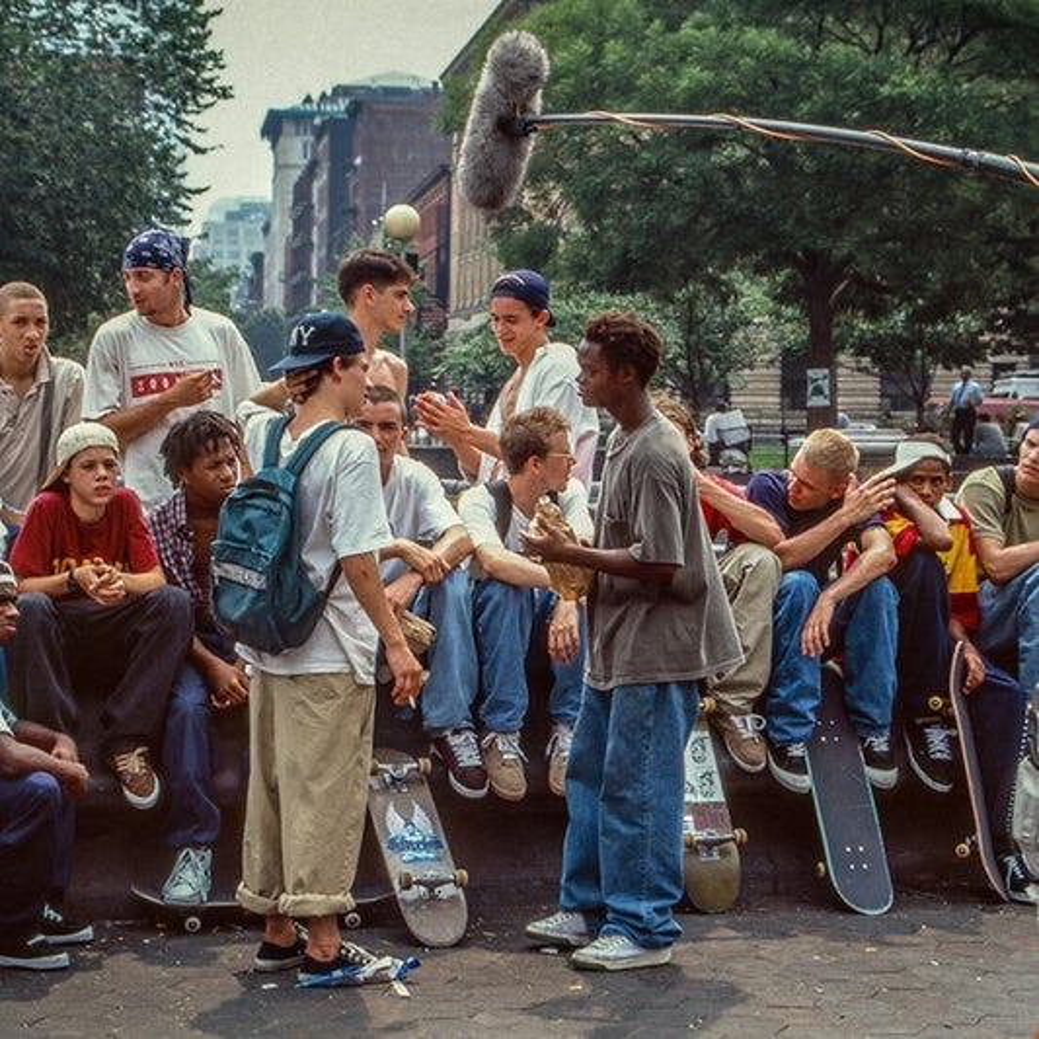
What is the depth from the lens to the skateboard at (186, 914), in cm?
676.2
